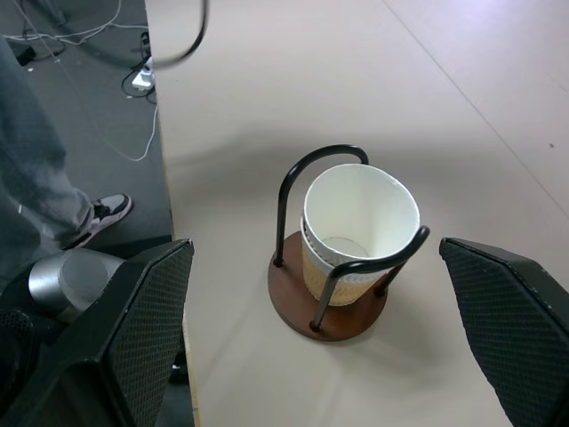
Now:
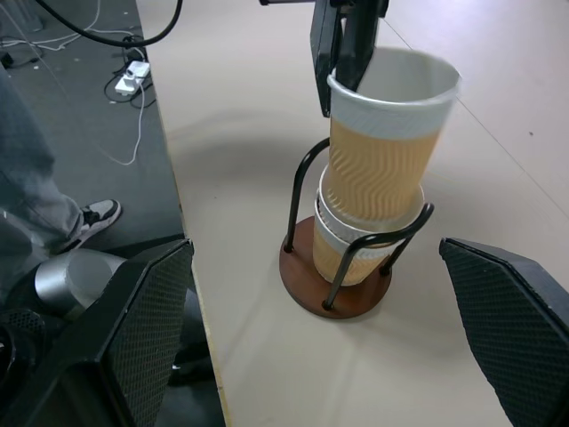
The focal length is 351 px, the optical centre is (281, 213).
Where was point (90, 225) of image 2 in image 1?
[100, 219]
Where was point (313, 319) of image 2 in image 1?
[299, 340]
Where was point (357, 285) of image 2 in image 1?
[349, 305]
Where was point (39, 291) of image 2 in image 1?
[32, 290]
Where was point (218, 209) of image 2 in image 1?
[209, 217]
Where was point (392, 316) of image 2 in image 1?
[384, 341]
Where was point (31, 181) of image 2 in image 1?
[42, 174]
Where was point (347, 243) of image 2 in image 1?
[331, 266]
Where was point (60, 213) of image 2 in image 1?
[71, 206]
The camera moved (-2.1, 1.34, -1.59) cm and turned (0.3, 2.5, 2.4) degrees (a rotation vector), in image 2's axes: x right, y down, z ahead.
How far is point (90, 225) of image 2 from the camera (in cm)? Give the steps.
In image 1: (100, 219)
Lens distortion: small
Without the rotation = (100, 219) rotated by (-0.3, -2.5, -2.4) degrees = (81, 229)
Shift in x = 81 - 90 = -9 px, too small to triangulate
Depth by eye ≈ 115.2 cm
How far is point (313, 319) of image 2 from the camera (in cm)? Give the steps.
In image 1: (299, 340)
Lens distortion: small
Without the rotation = (299, 340) rotated by (-0.3, -2.5, -2.4) degrees = (289, 341)
Shift in x = 289 - 313 = -24 px
Pixels from centre = 289 - 281 = 8 px
Depth = (focal length * move right - pixels from centre * move ahead) / shift = (351 * (-2.1) - 8 * (-1.59)) / (-24) = (-737.1 - (-12.72)) / (-24) = -724.38 / (-24) = 30.2 cm
